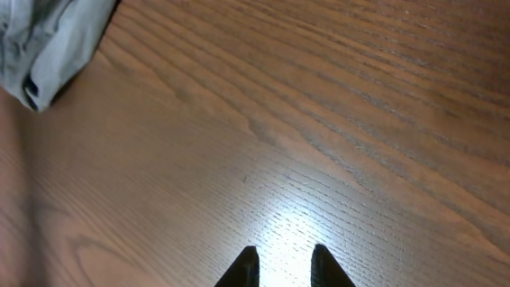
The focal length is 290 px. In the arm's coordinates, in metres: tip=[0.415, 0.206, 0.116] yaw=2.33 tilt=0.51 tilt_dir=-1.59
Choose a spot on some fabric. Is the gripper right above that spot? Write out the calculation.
Fabric: at (50, 28)
Going straight down, the gripper lands at: (351, 197)
Offset right in the picture: about -0.288 m
Offset up in the picture: about 0.147 m
Picture right, in the arm's axes = (cos(yaw), sin(yaw)) = (cos(2.33), sin(2.33)) = (-0.688, 0.725)
Picture up, in the arm's axes = (-sin(yaw), cos(yaw)) = (-0.725, -0.688)
Move = offset right * picture right + offset up * picture up = -0.288 * (-0.688, 0.725) + 0.147 * (-0.725, -0.688) = (0.092, -0.310) m
Target = tip + move = (0.415, 0.206) + (0.092, -0.310) = (0.507, -0.104) m
Length of the move = sqrt(0.092^2 + (-0.310)^2) = 0.323 m
Lined up (within 0.02 m)? 0.323 >= 0.02, so no
